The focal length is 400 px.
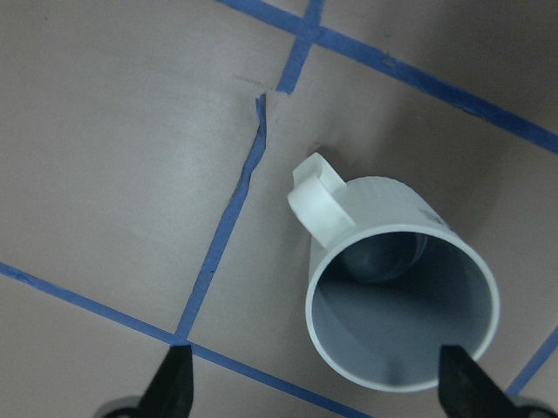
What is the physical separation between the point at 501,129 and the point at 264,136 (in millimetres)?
139

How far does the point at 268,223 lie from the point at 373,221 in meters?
0.11

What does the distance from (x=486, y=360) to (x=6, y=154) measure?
35.8 cm

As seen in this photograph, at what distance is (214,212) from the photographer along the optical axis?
266mm

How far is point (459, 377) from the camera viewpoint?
12.7cm

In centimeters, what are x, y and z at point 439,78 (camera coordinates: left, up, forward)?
(-8.9, 7.3, 22.8)

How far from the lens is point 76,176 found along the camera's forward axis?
0.869 feet

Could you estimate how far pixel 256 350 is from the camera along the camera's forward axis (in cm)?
29.9

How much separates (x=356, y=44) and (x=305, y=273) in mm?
148

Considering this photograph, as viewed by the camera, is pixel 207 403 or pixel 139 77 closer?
pixel 139 77

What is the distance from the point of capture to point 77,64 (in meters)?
0.24

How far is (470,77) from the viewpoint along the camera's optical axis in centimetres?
22.7

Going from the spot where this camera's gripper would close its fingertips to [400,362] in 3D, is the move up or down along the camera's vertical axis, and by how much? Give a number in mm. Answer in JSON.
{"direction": "down", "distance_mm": 21}

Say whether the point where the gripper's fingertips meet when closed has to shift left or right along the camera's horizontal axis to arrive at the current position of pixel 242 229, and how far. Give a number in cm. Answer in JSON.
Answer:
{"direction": "left", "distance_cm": 3.8}

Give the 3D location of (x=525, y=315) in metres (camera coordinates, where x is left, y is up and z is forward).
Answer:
(-0.165, -0.073, 0.273)

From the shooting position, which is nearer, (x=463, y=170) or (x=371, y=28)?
(x=371, y=28)

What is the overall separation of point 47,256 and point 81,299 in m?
0.04

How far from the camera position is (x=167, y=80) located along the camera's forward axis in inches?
9.45

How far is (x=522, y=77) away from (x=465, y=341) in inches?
5.83

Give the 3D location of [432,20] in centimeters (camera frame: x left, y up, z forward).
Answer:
(-8.1, 10.2, 21.9)

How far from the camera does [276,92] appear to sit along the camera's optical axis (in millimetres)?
238

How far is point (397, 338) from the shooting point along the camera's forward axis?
8.85 inches

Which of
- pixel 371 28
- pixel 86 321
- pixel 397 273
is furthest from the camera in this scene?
pixel 86 321

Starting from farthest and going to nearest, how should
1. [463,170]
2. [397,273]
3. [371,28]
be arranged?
[397,273]
[463,170]
[371,28]

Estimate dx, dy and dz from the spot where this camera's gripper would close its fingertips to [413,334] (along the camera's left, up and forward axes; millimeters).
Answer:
(-61, -12, 63)

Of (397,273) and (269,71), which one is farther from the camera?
(397,273)

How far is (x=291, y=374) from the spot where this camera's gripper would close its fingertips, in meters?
0.16
